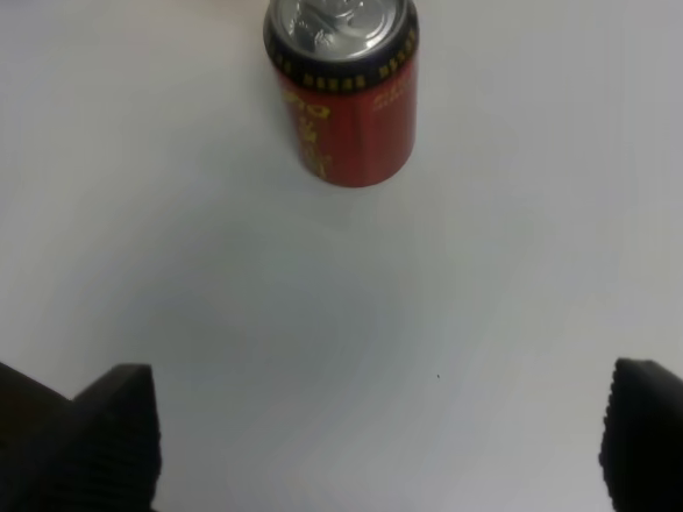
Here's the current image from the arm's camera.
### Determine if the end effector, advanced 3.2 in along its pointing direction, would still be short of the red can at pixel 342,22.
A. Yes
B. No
A.

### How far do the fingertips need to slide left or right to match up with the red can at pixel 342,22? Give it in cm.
1.3 cm left

